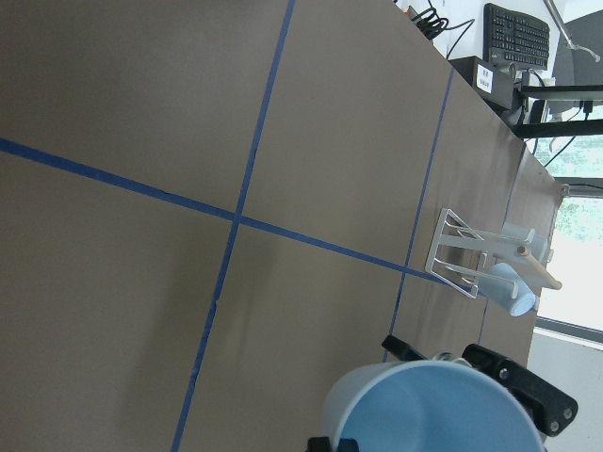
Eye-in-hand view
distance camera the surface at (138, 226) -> 17.5 in.
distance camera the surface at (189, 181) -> 18.8 in.
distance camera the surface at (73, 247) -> 15.9 in.
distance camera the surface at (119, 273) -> 17.1 in.
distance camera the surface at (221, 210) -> 20.1 in.
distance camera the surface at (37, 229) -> 15.0 in.
